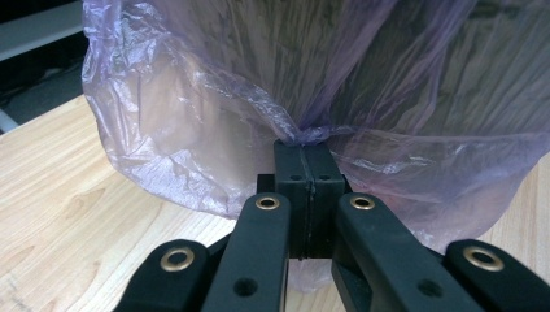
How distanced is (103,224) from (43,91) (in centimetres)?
188.0

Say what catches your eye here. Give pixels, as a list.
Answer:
- bag (195, 130)

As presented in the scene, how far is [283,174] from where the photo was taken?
0.285 feet

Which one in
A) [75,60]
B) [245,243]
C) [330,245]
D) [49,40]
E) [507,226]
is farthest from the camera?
[75,60]

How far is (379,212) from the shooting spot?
7.1cm

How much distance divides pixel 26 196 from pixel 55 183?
0.024 m

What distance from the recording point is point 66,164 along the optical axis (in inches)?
11.47

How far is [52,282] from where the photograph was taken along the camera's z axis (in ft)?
0.669

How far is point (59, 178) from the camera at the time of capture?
0.278 meters

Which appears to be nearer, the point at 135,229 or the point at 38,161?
the point at 135,229

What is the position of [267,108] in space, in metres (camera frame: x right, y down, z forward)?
(-0.003, -0.018, 0.109)

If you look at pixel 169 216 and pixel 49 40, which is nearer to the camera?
pixel 169 216

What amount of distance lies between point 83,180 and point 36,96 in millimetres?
1790

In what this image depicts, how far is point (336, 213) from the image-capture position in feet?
0.256

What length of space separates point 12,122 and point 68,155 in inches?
60.21

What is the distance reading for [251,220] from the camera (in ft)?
0.224

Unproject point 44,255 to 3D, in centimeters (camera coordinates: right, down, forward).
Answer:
(-18.1, 7.8, 21.9)

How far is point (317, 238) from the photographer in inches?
3.48
